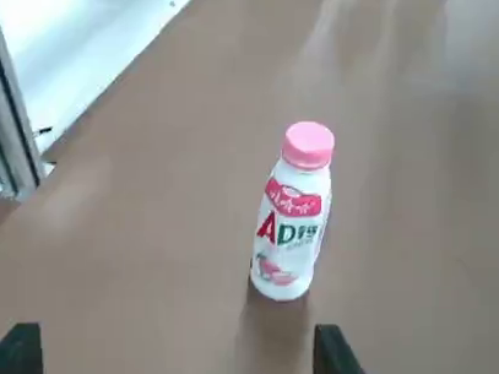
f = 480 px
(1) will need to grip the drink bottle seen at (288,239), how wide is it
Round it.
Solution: ~6cm
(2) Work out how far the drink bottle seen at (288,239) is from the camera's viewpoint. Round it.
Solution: ~43cm
